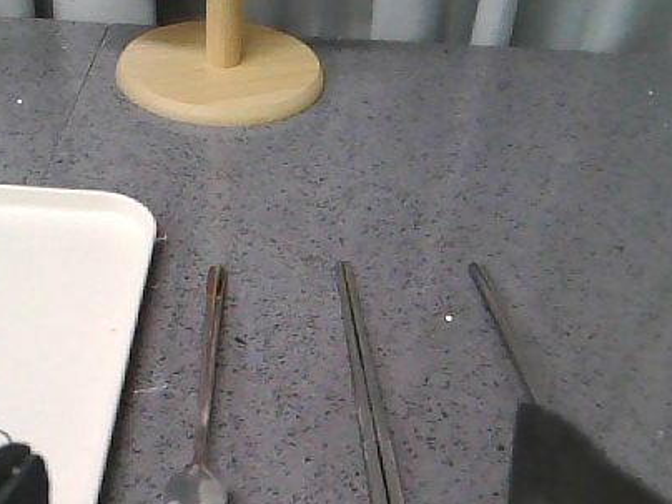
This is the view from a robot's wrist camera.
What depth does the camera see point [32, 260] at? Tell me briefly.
Depth: 41.0 cm.

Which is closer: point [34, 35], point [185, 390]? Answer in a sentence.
Point [185, 390] is closer to the camera.

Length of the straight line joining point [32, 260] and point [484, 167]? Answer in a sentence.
I get 28.4 cm.

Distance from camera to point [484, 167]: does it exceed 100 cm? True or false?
False.

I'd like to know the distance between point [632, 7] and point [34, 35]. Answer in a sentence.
The distance is about 47.2 cm.

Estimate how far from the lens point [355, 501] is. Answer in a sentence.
That's 32.2 cm.

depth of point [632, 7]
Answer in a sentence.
The depth is 68.5 cm.

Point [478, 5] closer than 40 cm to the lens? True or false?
False.

